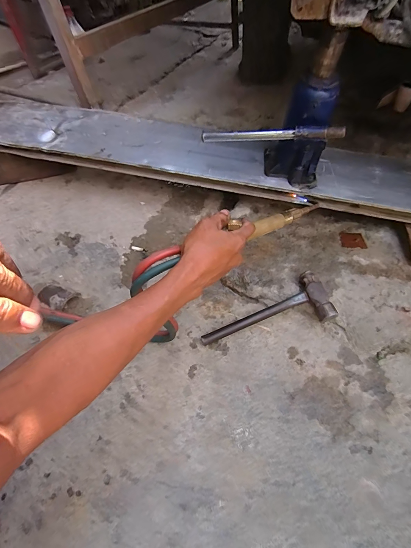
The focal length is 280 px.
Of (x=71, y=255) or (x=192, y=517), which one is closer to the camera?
(x=192, y=517)

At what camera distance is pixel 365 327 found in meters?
0.56

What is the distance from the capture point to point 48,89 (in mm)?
1317

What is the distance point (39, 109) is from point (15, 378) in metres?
0.85

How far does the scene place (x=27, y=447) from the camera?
25.3 cm

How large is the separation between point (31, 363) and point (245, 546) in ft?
1.29

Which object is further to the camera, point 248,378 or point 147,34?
point 147,34

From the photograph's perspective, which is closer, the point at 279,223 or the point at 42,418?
the point at 42,418

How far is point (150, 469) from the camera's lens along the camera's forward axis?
454 millimetres

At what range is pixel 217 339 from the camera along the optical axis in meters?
0.57

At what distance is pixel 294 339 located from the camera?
1.897 feet

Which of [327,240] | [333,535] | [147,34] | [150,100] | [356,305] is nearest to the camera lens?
[333,535]

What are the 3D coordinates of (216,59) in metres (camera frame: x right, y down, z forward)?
(0.058, -1.148, 1.511)

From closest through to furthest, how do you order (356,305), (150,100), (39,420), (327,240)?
(39,420)
(356,305)
(327,240)
(150,100)

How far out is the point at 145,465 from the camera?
0.46m

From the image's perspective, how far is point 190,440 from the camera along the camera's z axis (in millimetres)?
478

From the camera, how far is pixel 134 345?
0.32m

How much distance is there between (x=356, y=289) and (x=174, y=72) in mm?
1351

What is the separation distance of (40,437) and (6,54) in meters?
2.13

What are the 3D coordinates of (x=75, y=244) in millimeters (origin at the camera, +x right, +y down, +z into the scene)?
(-338, -78, 735)

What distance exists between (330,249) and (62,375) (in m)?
0.61

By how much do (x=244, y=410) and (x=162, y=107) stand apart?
3.859ft

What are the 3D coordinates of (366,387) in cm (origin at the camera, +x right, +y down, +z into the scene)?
(29.7, 20.9, 52.2)
